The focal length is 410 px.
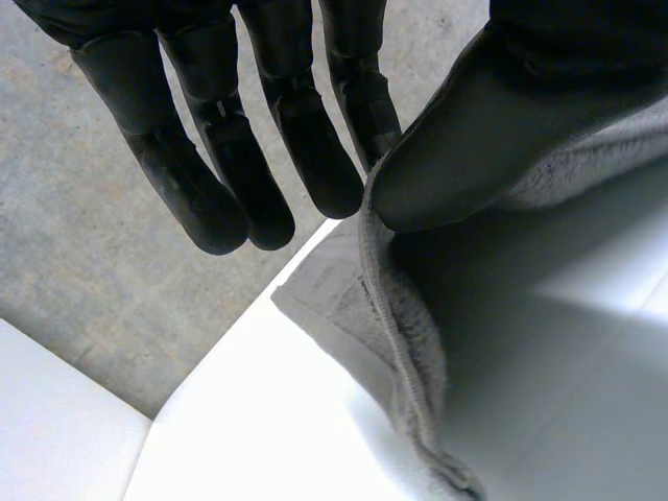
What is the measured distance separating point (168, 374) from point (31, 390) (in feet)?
0.581

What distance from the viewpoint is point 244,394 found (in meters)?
0.391

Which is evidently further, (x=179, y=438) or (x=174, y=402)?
(x=174, y=402)

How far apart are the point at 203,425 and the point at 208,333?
227 millimetres

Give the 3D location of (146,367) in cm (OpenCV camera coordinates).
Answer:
(-28.4, 17.2, 61.5)

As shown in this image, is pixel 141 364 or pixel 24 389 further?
pixel 141 364

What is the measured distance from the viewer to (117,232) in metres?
0.586

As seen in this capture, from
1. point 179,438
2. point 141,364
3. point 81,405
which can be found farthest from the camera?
point 141,364

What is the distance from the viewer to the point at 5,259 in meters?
0.556

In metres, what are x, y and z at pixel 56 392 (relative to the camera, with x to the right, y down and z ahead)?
(-0.350, 0.175, 0.511)

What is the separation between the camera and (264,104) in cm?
61.6

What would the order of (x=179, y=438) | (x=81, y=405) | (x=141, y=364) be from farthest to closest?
(x=141, y=364) > (x=81, y=405) > (x=179, y=438)

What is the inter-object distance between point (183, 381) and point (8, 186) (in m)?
0.363

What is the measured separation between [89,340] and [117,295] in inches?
3.02

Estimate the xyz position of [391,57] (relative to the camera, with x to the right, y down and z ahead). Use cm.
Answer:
(9.2, -31.6, 65.7)

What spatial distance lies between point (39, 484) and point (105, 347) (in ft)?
0.757

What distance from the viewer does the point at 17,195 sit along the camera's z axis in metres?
0.551

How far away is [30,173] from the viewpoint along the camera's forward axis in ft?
1.811

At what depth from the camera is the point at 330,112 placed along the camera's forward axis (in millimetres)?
643

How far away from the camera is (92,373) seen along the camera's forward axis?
1.958ft

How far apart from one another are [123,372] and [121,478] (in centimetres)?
17.7

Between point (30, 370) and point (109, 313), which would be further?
point (109, 313)

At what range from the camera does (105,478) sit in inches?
17.83
